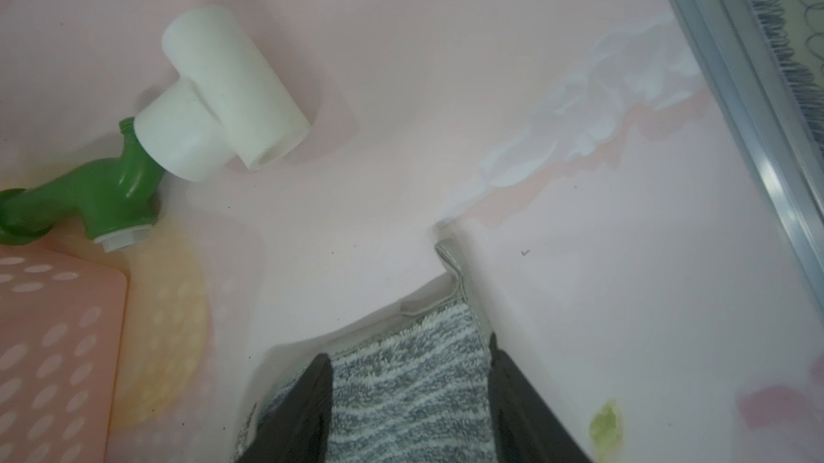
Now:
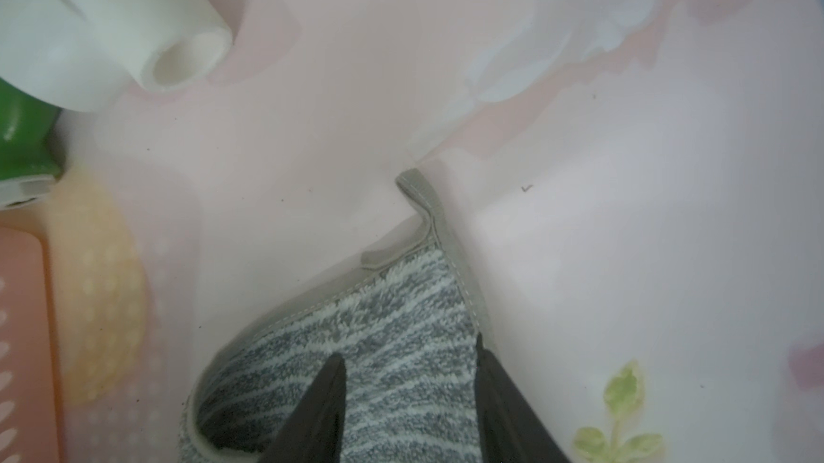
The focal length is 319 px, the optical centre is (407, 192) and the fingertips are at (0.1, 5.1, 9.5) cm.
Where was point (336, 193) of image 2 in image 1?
[378, 251]
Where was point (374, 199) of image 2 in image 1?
[409, 257]
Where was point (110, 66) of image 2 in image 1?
[226, 151]
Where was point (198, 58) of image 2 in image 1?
[284, 145]
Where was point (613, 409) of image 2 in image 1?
[598, 443]
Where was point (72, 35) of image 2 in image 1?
[209, 133]
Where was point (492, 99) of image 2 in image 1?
[500, 184]
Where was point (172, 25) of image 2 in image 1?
[280, 131]
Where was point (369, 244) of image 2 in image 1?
[406, 295]
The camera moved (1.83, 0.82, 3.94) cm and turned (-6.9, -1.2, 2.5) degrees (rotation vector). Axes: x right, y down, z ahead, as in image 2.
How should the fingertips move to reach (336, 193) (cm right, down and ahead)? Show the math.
Match in image 1: (378, 251)
Lens distortion: small
With the camera's turn undone = (378, 251) rotated by (6.9, 1.2, -2.5) degrees = (387, 213)
Disparity in x = 387 - 336 = 51 px
Pixels from centre = 387 - 407 = -20 px
Depth = (focal length * move right - pixels from centre * move ahead) / disparity = (319 * 1.83 - (-20) * 3.94) / 51 = (583.77 - (-78.8)) / 51 = 662.57 / 51 = 13.0 cm
Right of the camera = (x - centre x) * depth / focal length = (336 - 407) * 13.0 / 319 = -2.9 cm
Down from the camera = (y - centre y) * depth / focal length = (193 - 192) * 13.0 / 319 = 0.0 cm
Offset = (right, down, depth) - fingertips = (-2.9, 0.0, 13.0) - (0.1, 5.1, 9.5) = (-3.0, -5.1, 3.5) cm
If I closed now, would that point be between the fingertips? no
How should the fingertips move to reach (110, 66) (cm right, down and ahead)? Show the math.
Match in image 1: (226, 151)
Lens distortion: small
With the camera's turn undone = (226, 151) rotated by (6.9, 1.2, -2.5) degrees = (229, 120)
Disparity in x = 229 - 110 = 119 px
Pixels from centre = 229 - 407 = -178 px
Depth = (focal length * move right - pixels from centre * move ahead) / disparity = (319 * 1.83 - (-178) * 3.94) / 119 = (583.77 - (-701.32)) / 119 = 1285.09 / 119 = 10.8 cm
Right of the camera: about -10.1 cm
Down from the camera: about -4.0 cm
Offset = (right, down, depth) - fingertips = (-10.1, -4.0, 10.8) - (0.1, 5.1, 9.5) = (-10.2, -9.1, 1.3) cm
If I closed now, would that point be between the fingertips? no
